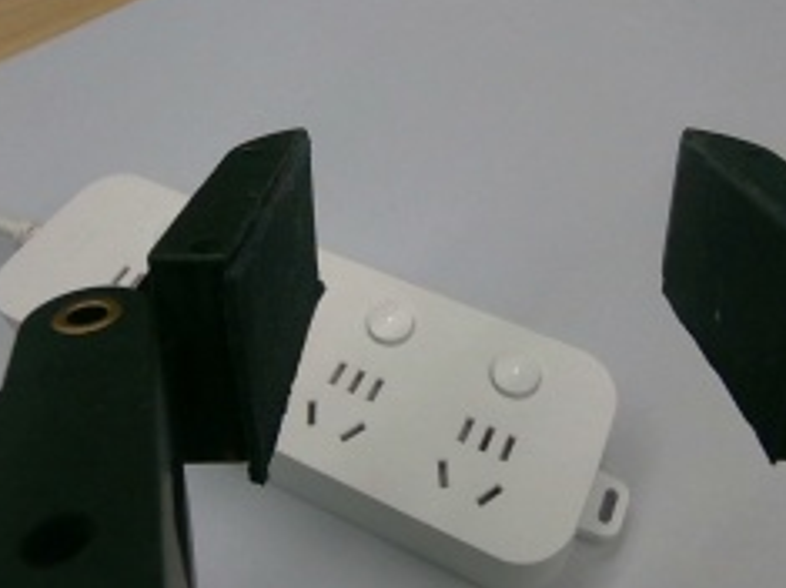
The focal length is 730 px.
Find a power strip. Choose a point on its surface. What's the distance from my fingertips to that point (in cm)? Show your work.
Where the fingertips would meet: pixel (473, 186), depth ≈ 10.8 cm
Power strip: pixel (449, 419), depth ≈ 21.1 cm
Forward = object depth − fingertip depth = 21.1 − 10.8 = 10.3 cm
Right of the fingertips ≈ -0.2 cm
Down from the fingertips ≈ 6.3 cm
Distance = √(forward² + right² + down²) = √(10.3² + (-0.2)² + 6.3²) = 12.1 cm
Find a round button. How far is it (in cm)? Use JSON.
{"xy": [516, 375], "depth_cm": 21.8}
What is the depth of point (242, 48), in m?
0.373
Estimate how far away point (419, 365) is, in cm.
22.2
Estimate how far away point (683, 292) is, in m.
0.107
